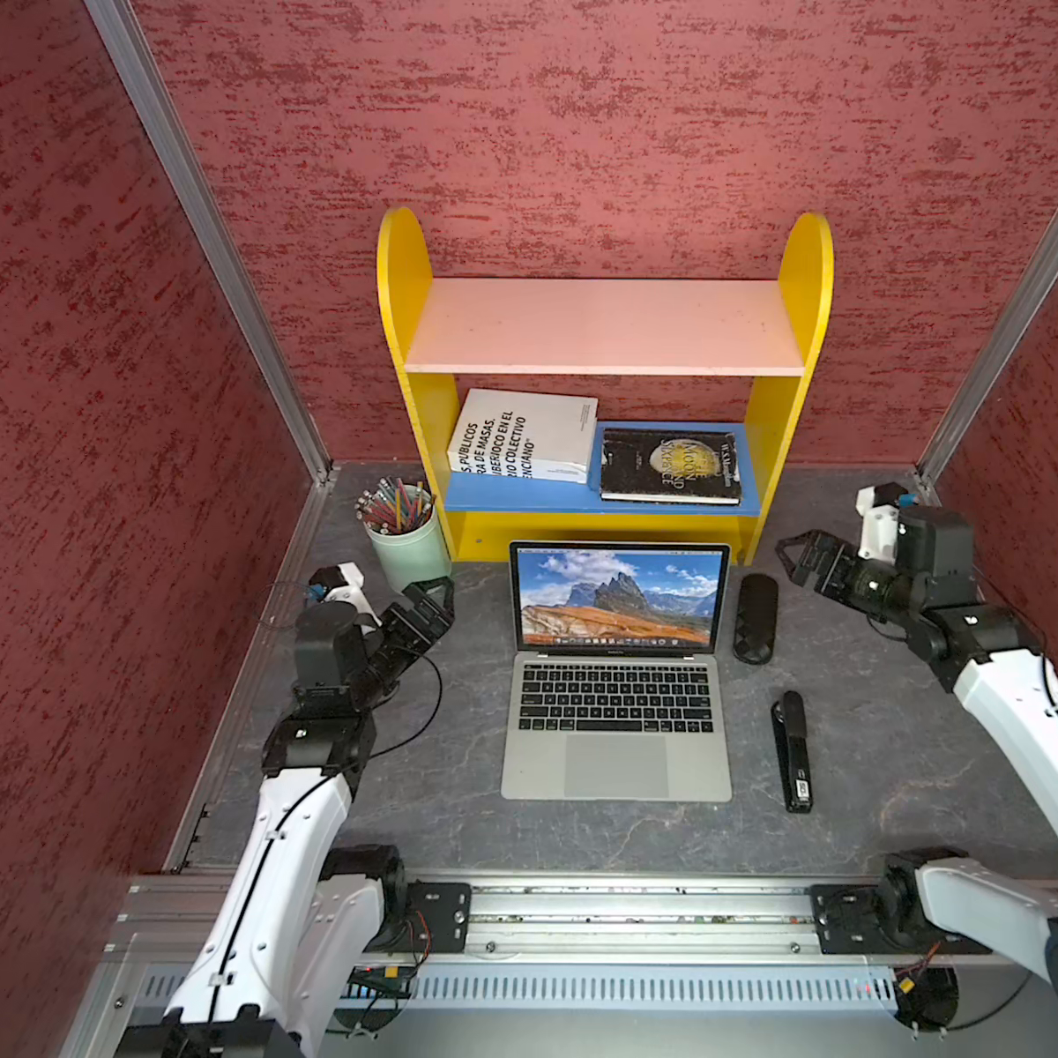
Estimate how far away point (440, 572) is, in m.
1.049
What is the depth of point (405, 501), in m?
0.992
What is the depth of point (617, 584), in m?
0.895
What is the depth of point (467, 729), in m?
0.906
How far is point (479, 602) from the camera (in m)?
1.048
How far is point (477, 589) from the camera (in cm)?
105.5
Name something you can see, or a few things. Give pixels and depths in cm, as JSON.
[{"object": "coloured pencils bundle", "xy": [395, 506], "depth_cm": 96.8}, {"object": "black book with gold emblem", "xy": [670, 467], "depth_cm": 100.9}, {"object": "black stapler", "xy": [798, 790], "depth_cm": 82.1}]
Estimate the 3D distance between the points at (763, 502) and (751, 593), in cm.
15.9
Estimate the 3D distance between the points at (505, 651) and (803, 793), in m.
0.463
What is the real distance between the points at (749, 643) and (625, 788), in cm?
28.4
